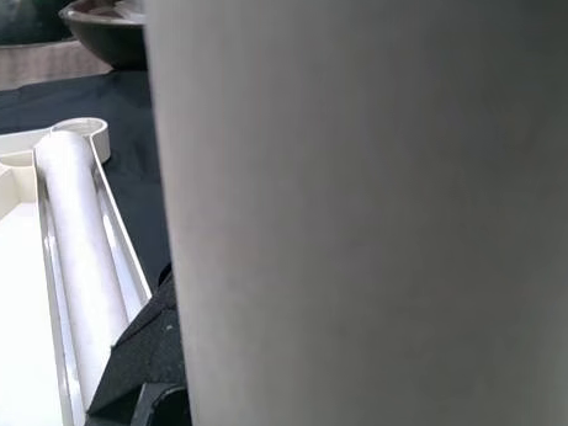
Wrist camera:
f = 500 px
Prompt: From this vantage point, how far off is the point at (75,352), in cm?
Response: Roughly 24.8 centimeters.

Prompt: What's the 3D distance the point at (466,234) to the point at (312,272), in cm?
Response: Estimated: 1.5 centimeters.

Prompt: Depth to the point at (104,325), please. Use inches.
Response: It's about 10.2 inches away.

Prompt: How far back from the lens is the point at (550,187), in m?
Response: Approximately 0.046 meters.

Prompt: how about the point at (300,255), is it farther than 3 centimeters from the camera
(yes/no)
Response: yes

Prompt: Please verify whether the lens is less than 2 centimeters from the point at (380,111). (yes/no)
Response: no

